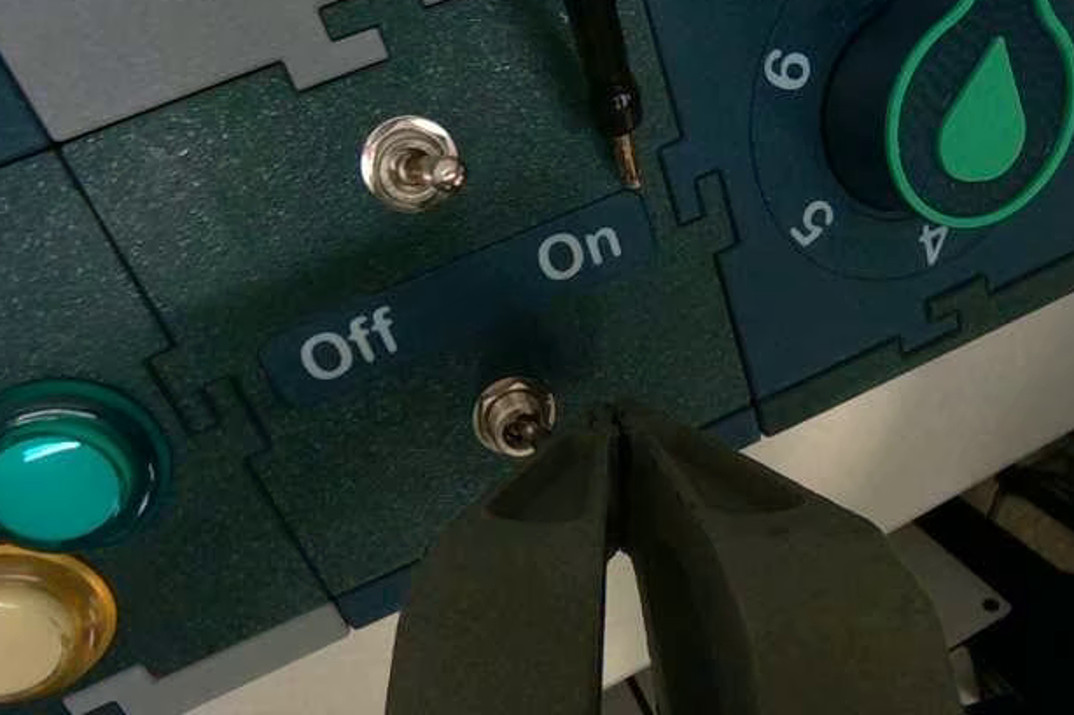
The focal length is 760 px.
Operator: Would the matching top toggle go between two walls 3.1 centimeters apart?
(a) Yes (b) No
Robot: (a) Yes
Operator: Camera-to-matching top toggle range?
(a) 19.1 centimeters (b) 13.2 centimeters
Robot: (b) 13.2 centimeters
Operator: Say the depth of the loose black plug.
(a) 52.8 centimeters (b) 24.8 centimeters (c) 5.5 centimeters (d) 11.7 centimeters
Robot: (d) 11.7 centimeters
Operator: Camera distance of the bottom switch?
(a) 44.6 centimeters (b) 26.0 centimeters (c) 15.2 centimeters
Robot: (c) 15.2 centimeters
Operator: Camera distance of the green-marked knob?
(a) 13.5 centimeters (b) 20.8 centimeters (c) 31.9 centimeters (d) 8.8 centimeters
Robot: (a) 13.5 centimeters
